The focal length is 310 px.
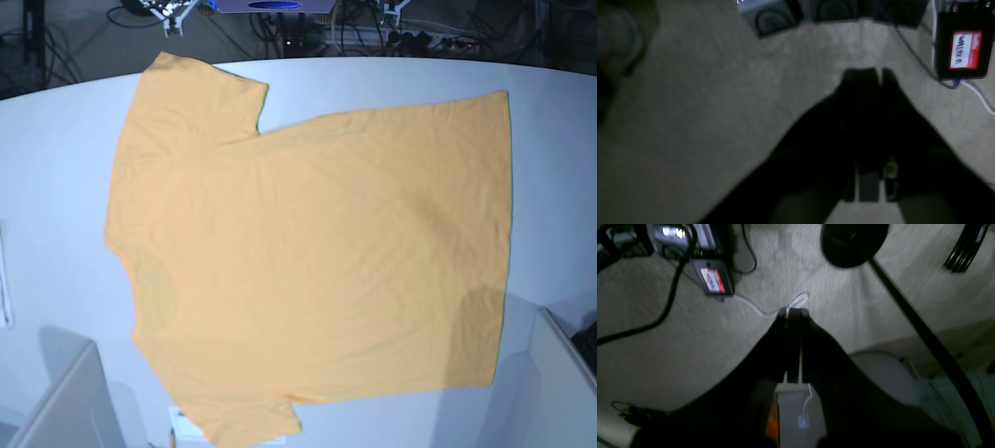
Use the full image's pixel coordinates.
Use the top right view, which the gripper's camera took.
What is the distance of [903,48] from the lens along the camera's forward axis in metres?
0.629

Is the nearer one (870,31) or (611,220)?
(870,31)

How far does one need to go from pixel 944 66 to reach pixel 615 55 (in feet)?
2.396

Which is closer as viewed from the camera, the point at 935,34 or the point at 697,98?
the point at 935,34

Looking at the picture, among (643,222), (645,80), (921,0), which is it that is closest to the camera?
(921,0)

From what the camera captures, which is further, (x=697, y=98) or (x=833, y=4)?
(x=697, y=98)

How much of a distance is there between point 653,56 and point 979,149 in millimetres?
839

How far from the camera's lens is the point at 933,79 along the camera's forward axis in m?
0.660

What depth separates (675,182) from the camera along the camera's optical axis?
109.7 cm

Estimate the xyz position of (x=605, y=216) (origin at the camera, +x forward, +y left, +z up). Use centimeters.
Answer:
(130.8, 66.2, -37.0)

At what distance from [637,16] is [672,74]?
14.8 centimetres

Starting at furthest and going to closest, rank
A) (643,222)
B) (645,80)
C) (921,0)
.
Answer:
(643,222), (645,80), (921,0)

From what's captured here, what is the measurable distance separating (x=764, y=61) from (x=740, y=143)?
28.9 centimetres

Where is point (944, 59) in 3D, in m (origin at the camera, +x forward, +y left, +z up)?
(0.530, -0.274, 0.097)

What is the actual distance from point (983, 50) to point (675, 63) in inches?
26.35

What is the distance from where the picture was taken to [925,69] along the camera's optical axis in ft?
2.130

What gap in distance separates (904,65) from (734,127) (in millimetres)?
479

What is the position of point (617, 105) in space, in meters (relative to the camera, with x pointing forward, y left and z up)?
(0.917, 0.447, 0.021)

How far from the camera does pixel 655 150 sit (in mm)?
1014

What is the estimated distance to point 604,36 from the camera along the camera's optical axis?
2.530ft

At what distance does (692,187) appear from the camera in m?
1.101

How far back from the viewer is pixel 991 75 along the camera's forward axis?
62.1 cm

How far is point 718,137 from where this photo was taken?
3.030 feet
